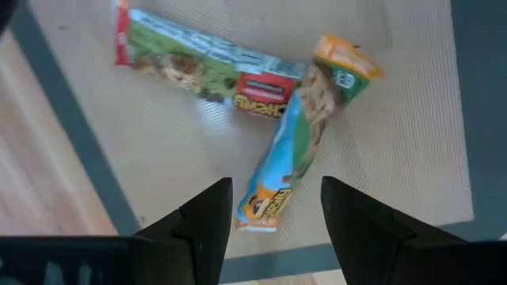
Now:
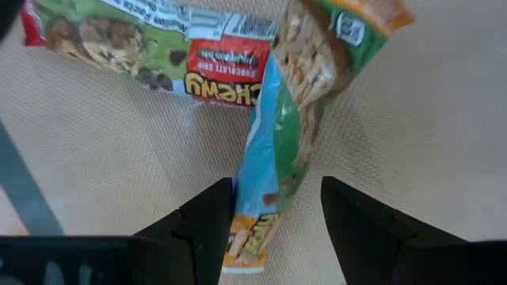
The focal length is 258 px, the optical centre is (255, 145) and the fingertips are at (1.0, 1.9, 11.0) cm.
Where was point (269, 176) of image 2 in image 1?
[287, 163]
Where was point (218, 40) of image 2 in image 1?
[259, 75]
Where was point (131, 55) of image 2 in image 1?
[195, 78]
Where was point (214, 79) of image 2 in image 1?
[254, 99]
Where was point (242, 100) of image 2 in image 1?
[272, 113]
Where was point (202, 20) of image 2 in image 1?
[248, 58]
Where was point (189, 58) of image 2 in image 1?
[238, 85]
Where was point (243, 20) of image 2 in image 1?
[277, 62]
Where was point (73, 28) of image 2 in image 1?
[157, 59]
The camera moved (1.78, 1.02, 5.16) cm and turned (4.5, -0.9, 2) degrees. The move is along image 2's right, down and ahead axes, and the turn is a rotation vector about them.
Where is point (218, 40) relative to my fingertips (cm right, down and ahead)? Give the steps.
In image 1: (259, 75)
Lens distortion: small
With the camera's turn undone = (259, 75) rotated by (-4.5, 0.9, -2) degrees = (261, 96)
Disparity in y = 96 - 40 = 56 px
Pixels from centre = 96 - 145 = -49 px
Depth = (focal length × move down - pixels from centre × move ahead) / disparity = (258 × 1.02 - (-49) × 5.16) / 56 = (263.16 - (-252.84)) / 56 = 516 / 56 = 9.2 cm
Right of the camera = (x - centre x) × depth / focal length = (218 - 255) × 9.2 / 258 = -1.3 cm
Down from the camera = (y - centre y) × depth / focal length = (40 - 145) × 9.2 / 258 = -3.7 cm
Offset = (right, down, depth) - fingertips = (-1.3, -3.7, 9.2) - (1.0, 1.9, 11.0) = (-2.3, -5.6, -1.8) cm
Is that point where the fingertips would close? no
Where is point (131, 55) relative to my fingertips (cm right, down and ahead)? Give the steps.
In image 1: (195, 78)
Lens distortion: small
With the camera's turn undone = (195, 78) rotated by (-4.5, 0.9, -2) degrees = (198, 101)
Disparity in x = 198 - 131 = 67 px
Pixels from centre = 198 - 255 = -57 px
Depth = (focal length × move right - pixels from centre × move ahead) / disparity = (258 × 1.78 - (-57) × 5.16) / 67 = (459.24 - (-294.12)) / 67 = 753.36 / 67 = 11.2 cm
Right of the camera = (x - centre x) × depth / focal length = (131 - 255) × 11.2 / 258 = -5.4 cm
Down from the camera = (y - centre y) × depth / focal length = (55 - 145) × 11.2 / 258 = -3.9 cm
Offset = (right, down, depth) - fingertips = (-5.4, -3.9, 11.2) - (1.0, 1.9, 11.0) = (-6.4, -5.8, 0.2) cm
Is that point where the fingertips would close? no
